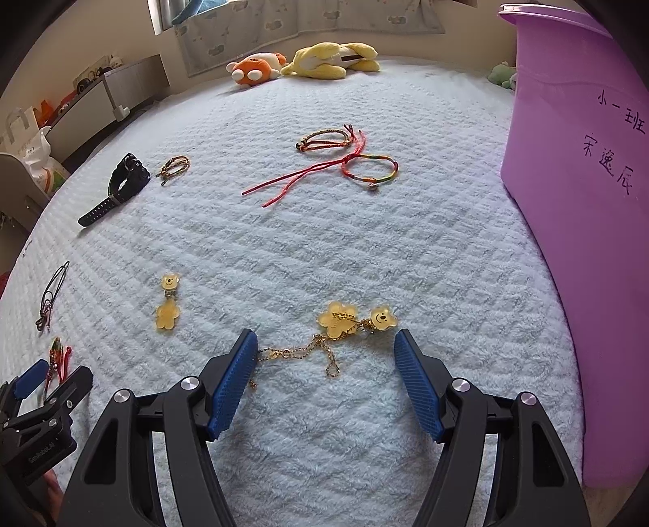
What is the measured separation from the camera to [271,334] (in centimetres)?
12.5

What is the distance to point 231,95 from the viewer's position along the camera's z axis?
459 mm

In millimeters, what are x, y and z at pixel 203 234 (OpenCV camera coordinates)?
(-94, -32, 173)

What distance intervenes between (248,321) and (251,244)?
0.057m

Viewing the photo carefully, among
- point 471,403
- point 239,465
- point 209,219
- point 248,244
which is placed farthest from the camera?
point 209,219

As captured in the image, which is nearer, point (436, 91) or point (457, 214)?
point (457, 214)

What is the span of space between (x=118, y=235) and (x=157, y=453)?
219 millimetres

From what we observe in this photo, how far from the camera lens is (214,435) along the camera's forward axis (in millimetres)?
60

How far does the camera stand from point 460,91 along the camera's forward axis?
0.415 m

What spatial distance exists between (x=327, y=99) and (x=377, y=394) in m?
0.433

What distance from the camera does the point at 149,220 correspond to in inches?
7.71

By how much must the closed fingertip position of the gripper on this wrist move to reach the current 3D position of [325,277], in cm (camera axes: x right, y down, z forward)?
(-0.2, -3.6, 1.4)

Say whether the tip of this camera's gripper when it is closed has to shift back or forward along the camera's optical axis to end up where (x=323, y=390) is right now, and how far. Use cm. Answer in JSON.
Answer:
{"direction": "back", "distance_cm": 2.2}

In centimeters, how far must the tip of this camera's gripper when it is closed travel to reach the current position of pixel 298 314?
2.3

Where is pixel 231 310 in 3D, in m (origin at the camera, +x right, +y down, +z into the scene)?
(-0.054, 0.019, 0.134)

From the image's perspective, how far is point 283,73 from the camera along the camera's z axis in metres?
0.525

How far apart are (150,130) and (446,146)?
2.165 ft

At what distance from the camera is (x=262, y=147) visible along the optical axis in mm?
251

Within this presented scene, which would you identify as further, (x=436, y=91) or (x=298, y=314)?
(x=436, y=91)

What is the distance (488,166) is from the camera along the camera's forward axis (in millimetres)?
209

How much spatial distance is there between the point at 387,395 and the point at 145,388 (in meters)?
0.136

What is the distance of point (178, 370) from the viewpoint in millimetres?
115

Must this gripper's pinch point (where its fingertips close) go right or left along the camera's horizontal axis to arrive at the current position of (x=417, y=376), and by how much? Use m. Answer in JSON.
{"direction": "right", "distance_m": 0.034}

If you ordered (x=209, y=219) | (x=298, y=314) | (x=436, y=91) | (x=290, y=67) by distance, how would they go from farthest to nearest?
(x=290, y=67) → (x=436, y=91) → (x=209, y=219) → (x=298, y=314)

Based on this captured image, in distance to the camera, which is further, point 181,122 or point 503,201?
point 181,122

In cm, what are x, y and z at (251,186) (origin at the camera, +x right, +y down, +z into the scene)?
(-6.6, -7.9, 20.3)

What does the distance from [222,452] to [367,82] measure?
632mm
